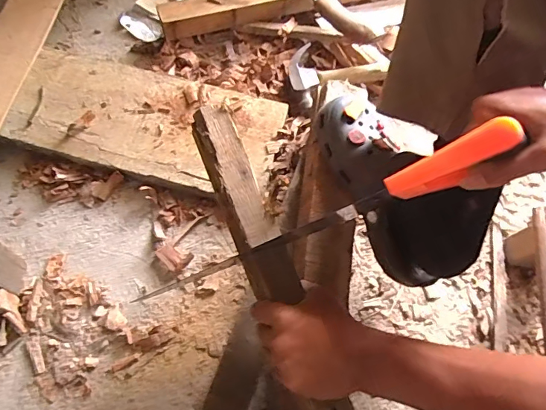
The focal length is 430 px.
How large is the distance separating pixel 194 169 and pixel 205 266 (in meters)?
0.15

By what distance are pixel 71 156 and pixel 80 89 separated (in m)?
0.13

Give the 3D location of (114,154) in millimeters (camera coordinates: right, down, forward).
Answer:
(-244, -77, 644)

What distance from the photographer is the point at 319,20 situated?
2.583 feet

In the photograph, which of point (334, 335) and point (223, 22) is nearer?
point (334, 335)

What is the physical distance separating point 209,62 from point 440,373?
0.63 meters

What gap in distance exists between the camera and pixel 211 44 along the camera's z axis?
0.79 m

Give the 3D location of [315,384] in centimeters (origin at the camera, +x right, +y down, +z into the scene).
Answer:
(3.7, 16.0, 38.9)

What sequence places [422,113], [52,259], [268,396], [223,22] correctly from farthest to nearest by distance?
[223,22] → [52,259] → [268,396] → [422,113]

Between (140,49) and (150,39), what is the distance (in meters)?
0.03

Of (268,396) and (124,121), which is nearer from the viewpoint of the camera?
(268,396)

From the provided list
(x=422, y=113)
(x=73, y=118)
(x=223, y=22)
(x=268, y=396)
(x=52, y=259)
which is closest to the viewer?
(x=422, y=113)

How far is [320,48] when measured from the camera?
785mm

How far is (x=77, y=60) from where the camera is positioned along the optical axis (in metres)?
0.71

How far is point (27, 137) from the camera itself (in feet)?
2.12

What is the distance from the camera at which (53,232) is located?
0.62 metres

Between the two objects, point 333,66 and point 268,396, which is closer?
point 268,396

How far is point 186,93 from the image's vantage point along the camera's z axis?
69.4 centimetres

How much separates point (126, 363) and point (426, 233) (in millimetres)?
402

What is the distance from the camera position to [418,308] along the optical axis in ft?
1.98

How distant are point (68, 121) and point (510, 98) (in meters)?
0.60

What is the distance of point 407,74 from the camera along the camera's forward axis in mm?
475

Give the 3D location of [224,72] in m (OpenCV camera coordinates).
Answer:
(-0.086, -0.233, 0.754)
